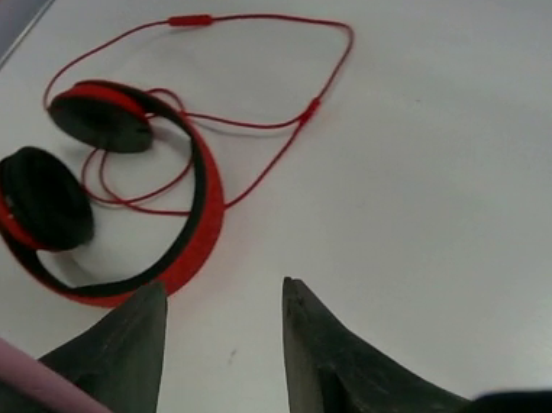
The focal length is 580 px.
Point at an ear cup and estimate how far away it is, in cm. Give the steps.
Position in the image: (45, 200)
Edges: (15, 153), (74, 246)
Apparent span = sqrt((74 - 15)^2 + (246 - 153)^2) = 110 px
True span: about 8.3 cm
Depth = focal length * true span / apparent span = 580 * 8.3 / 110 = 43.8 cm
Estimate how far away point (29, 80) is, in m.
0.602
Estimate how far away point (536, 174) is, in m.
0.364
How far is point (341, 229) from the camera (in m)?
0.399
